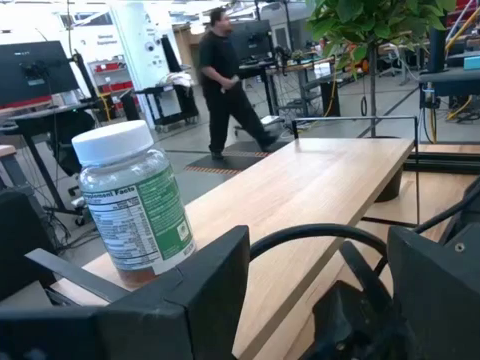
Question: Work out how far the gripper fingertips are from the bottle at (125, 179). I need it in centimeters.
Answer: 16.0cm

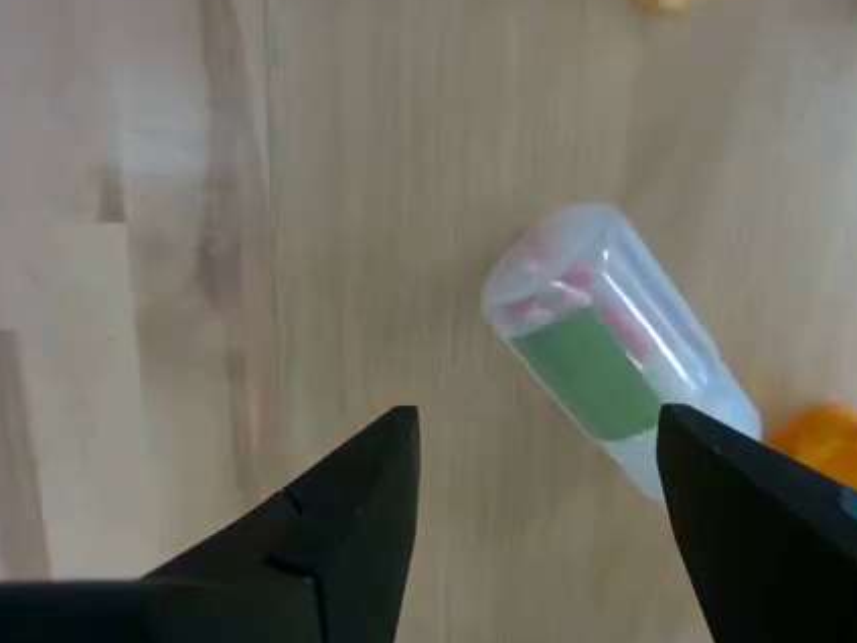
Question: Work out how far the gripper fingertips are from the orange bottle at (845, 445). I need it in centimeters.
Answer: 10.1cm

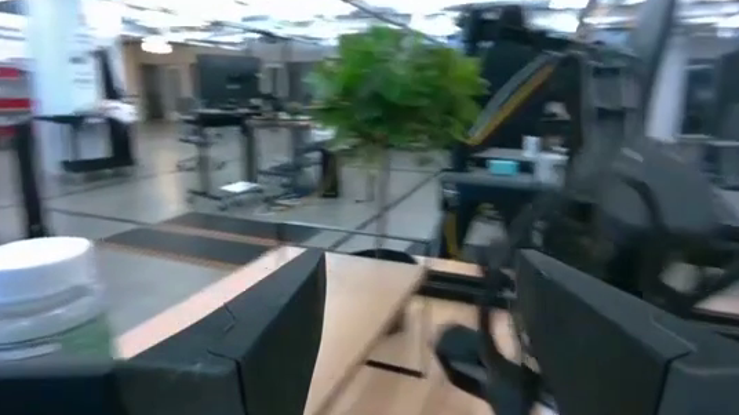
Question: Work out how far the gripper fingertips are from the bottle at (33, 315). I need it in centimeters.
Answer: 21.1cm

